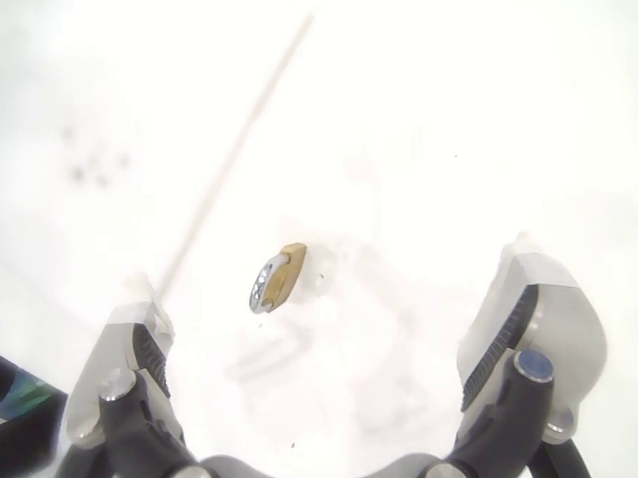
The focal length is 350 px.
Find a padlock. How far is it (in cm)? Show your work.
Location: (276, 278)
Endpoints: (260, 313), (295, 243)
Span in pixels = √((295 - 260)² + (313 - 243)²) = 78 px
Actual span ≈ 5.2 cm
Distance = focal length × actual span / span in pixels = 350 × 5.2 / 78 = 23.3 cm
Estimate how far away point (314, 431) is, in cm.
26.3
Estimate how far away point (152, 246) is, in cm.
26.6
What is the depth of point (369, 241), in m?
0.237
